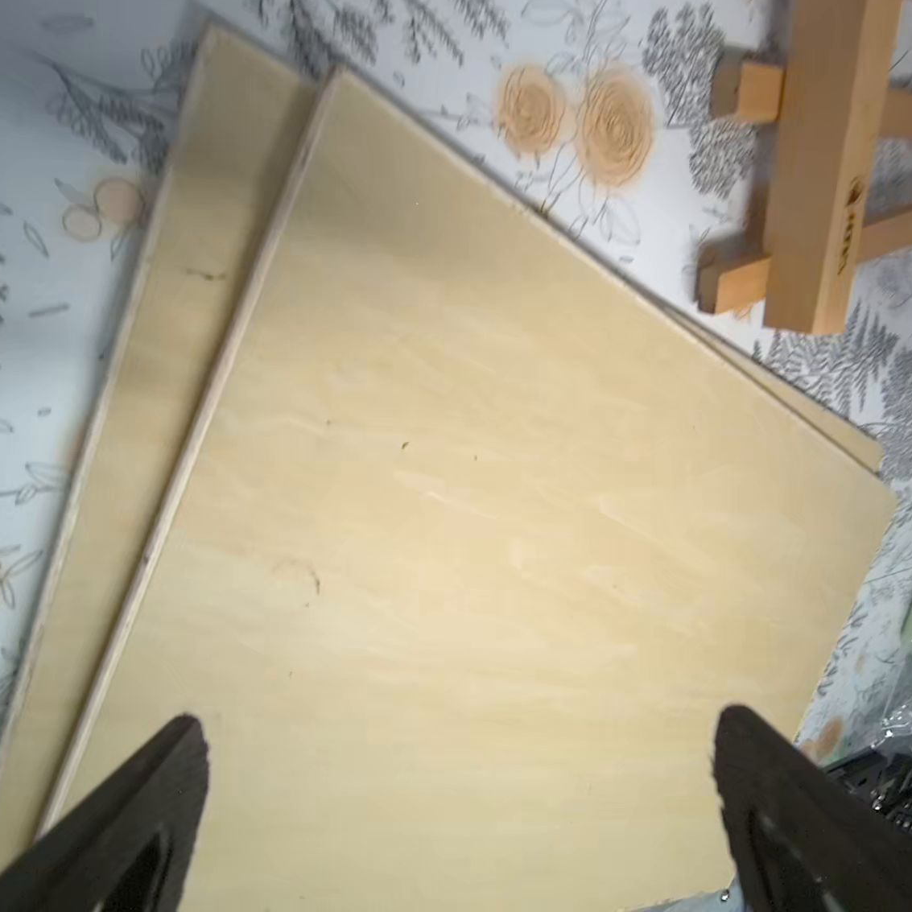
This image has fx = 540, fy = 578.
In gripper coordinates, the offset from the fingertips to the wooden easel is 16cm to the right, 10cm up and 19cm forward.
